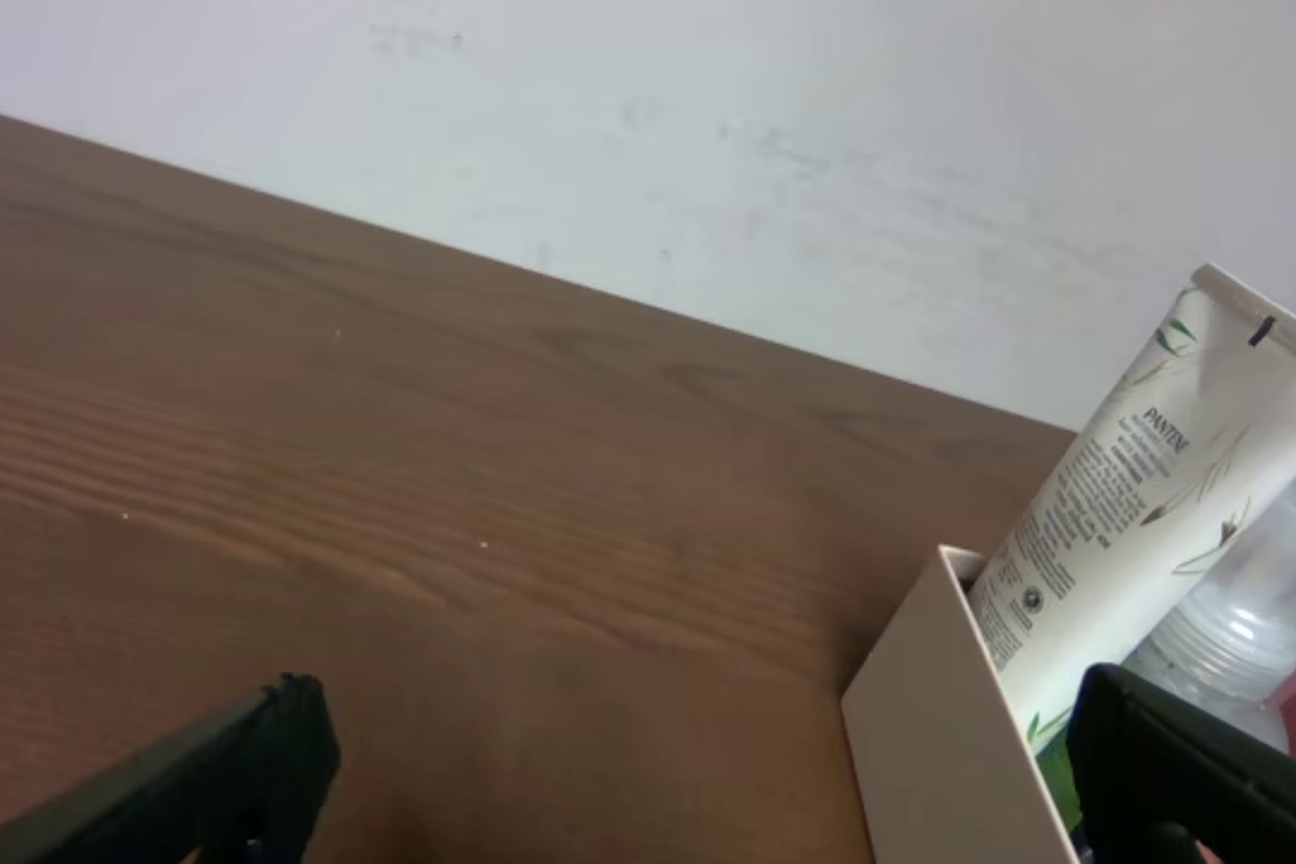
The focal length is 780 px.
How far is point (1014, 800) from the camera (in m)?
0.219
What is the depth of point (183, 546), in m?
0.300
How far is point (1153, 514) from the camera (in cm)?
21.7
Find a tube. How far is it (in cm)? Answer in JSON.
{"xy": [1239, 392], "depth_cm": 20.5}
